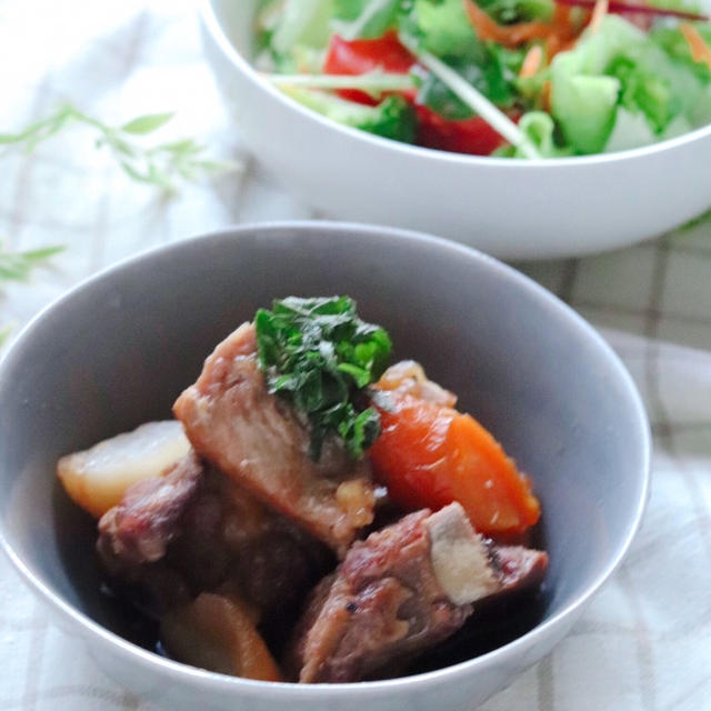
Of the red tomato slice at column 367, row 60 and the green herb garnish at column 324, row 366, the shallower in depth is the green herb garnish.
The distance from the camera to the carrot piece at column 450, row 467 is 31.0 cm.
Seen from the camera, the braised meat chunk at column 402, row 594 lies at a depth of 28.8 cm.
